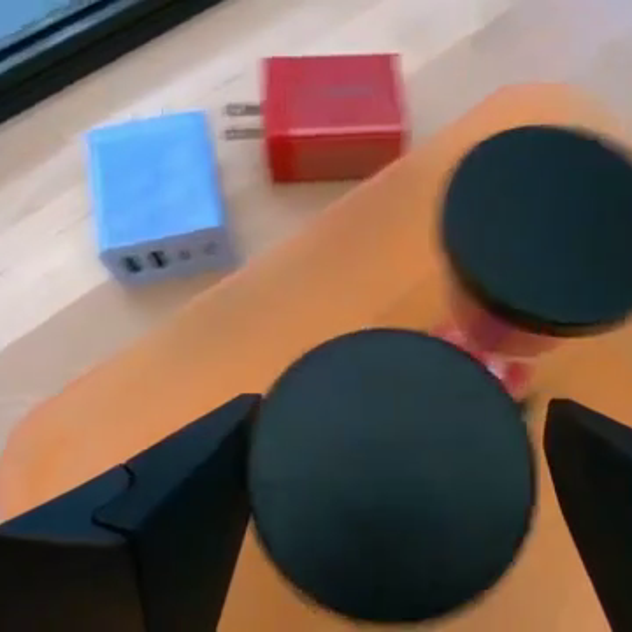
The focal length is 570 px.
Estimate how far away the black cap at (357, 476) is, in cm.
8.5
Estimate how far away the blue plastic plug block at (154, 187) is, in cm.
21.7
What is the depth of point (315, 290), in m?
0.215
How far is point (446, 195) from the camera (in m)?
0.112
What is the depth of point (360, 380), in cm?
8.9
